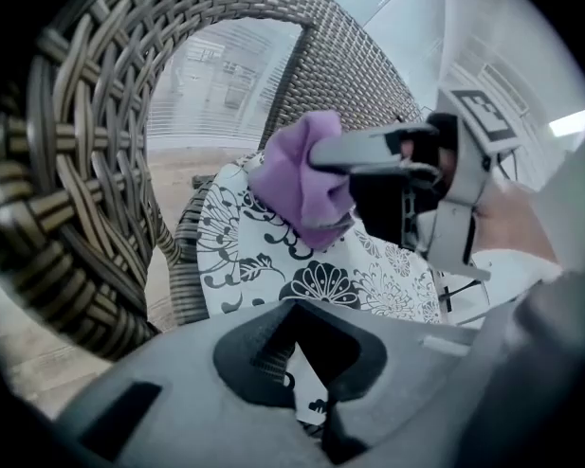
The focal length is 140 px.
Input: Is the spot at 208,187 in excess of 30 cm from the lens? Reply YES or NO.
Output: NO
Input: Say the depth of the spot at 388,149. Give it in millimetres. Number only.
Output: 77
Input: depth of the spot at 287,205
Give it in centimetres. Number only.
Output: 12.9
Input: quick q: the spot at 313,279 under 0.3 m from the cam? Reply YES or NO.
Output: YES
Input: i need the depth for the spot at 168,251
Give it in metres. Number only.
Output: 0.074
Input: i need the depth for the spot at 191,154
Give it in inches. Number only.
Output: 24.4
